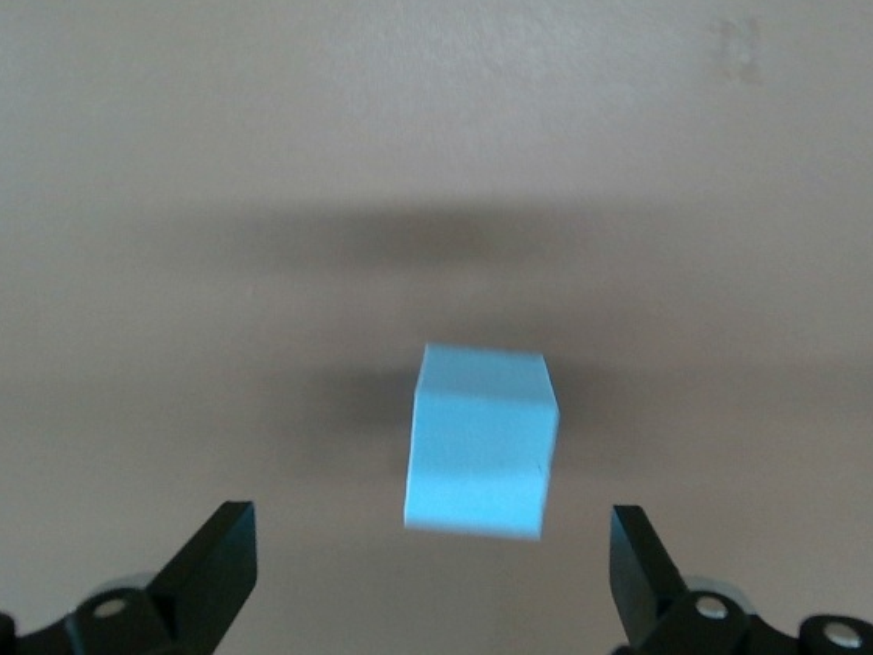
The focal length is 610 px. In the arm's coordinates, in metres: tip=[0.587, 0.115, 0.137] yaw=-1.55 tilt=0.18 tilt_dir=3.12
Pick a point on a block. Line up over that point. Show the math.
Block: at (483, 439)
Going straight down, the gripper lands at: (448, 395)
Offset right in the image ≈ 0.014 m
Offset up in the image ≈ -0.016 m
Image right, in the arm's axes = (cos(yaw), sin(yaw)) = (cos(-1.55), sin(-1.55)) = (0.021, -1.000)
Image up, in the arm's axes = (-sin(yaw), cos(yaw)) = (1.000, 0.021)
Move = offset right * image right + offset up * image up = 0.014 * (0.021, -1.000) + (-0.016) * (1.000, 0.021) = (-0.016, -0.014) m
Target = tip + move = (0.587, 0.115) + (-0.016, -0.014) = (0.571, 0.101) m
Distance to move = sqrt((-0.016)^2 + (-0.014)^2) = 0.021 m
Lined up to begin with (within 0.02 m)? 0.021 >= 0.02, so no
